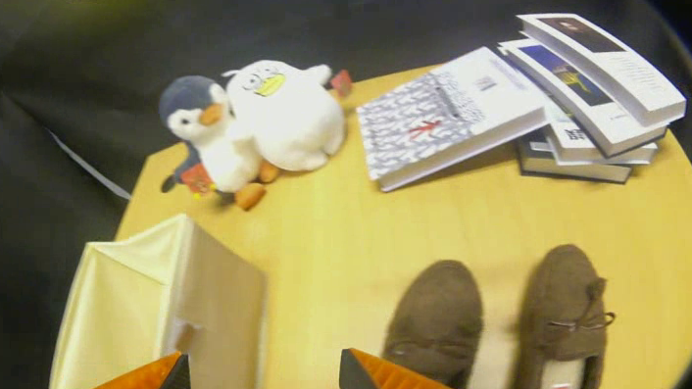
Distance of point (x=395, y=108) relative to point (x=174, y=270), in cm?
I get 38.9 centimeters.

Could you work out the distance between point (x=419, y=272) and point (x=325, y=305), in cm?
approx 11.6 centimeters

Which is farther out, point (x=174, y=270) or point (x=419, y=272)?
The farther one is point (x=419, y=272).

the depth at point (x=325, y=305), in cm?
35.5 centimeters, roughly.

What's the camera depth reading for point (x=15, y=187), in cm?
About 56.4 centimeters.

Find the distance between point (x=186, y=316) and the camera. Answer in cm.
Around 22.0 centimeters.

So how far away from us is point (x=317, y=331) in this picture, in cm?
Roughly 33.5 centimeters.

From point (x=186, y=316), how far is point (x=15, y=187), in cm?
That's roughly 90.0 centimeters.

